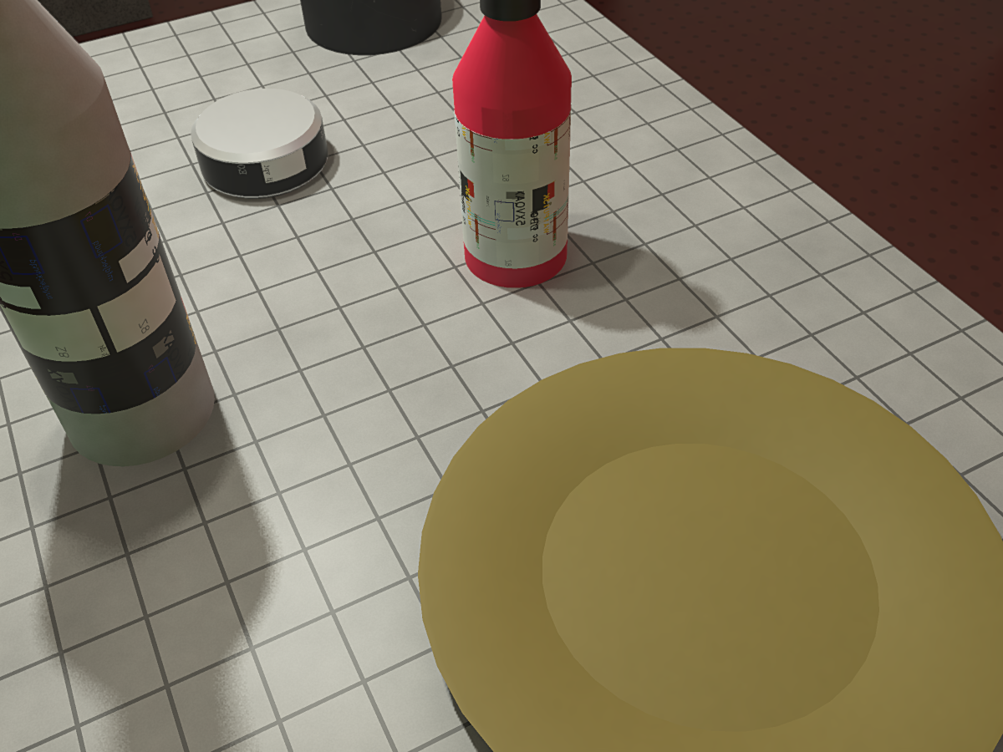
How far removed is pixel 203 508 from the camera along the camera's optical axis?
48.0 centimetres

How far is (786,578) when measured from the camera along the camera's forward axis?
1.444 feet

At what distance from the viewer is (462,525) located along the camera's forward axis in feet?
1.484

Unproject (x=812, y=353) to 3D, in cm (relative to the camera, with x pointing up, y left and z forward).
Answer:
(1.2, -16.8, 54.0)

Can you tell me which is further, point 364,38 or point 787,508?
point 364,38

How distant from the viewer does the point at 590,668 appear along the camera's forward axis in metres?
0.414

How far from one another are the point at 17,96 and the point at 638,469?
0.309 metres

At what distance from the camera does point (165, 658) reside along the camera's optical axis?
1.398 ft

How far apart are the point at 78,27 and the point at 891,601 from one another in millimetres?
2710

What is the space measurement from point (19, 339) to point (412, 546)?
7.84 inches

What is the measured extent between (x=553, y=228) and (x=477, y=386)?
0.339 feet

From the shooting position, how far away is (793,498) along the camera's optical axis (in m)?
0.470

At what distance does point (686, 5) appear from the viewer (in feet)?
8.669

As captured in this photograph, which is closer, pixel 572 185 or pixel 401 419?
pixel 401 419

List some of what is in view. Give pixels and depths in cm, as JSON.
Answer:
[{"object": "can", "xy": [260, 143], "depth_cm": 63.1}, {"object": "bottle", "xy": [513, 147], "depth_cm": 51.3}]

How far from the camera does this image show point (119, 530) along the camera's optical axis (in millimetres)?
472

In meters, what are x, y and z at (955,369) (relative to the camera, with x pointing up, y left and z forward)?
(0.003, -0.241, 0.529)
